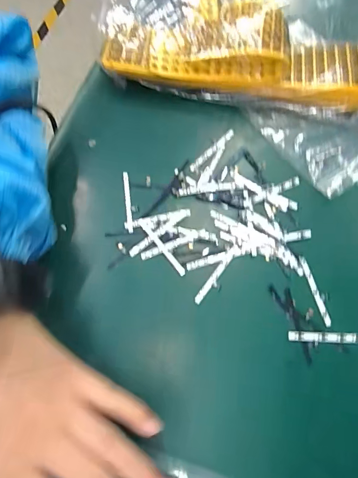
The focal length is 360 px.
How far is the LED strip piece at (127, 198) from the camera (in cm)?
33.0
